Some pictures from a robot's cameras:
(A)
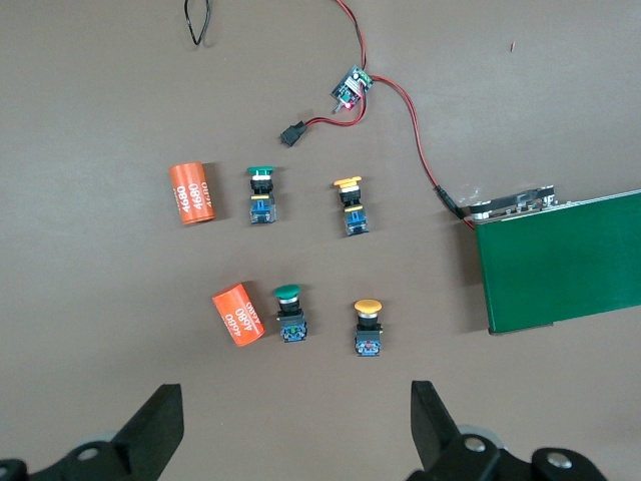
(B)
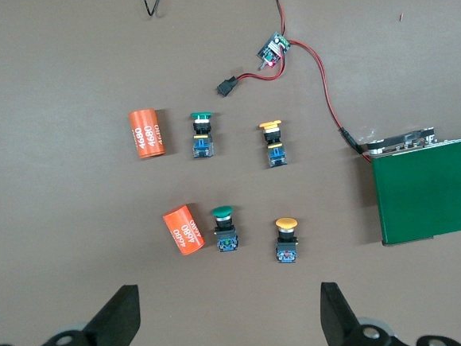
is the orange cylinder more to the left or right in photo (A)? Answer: Left.
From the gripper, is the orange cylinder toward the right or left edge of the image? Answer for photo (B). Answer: Left.
